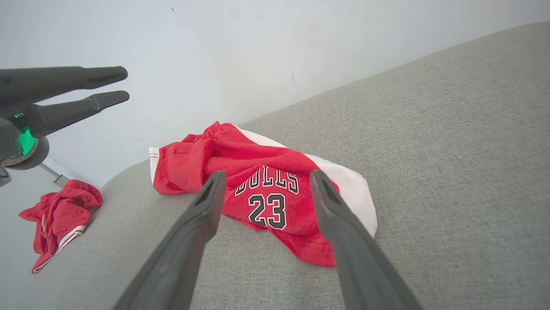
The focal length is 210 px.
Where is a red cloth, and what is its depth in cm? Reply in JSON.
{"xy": [268, 203], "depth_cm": 18.9}
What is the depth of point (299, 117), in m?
0.35
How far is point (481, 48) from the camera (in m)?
0.28
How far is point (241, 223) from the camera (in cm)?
22.6
